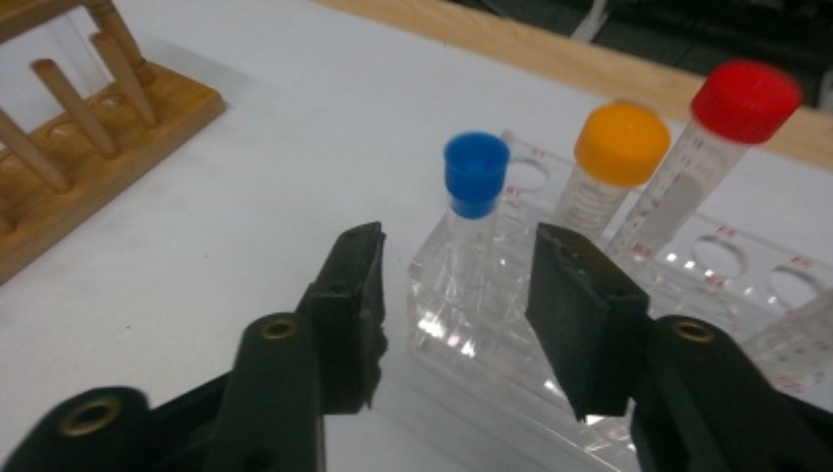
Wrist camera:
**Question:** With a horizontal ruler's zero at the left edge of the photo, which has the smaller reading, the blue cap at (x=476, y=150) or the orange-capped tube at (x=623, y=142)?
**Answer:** The blue cap.

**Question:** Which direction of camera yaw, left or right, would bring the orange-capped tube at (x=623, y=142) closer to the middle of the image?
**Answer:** Right.

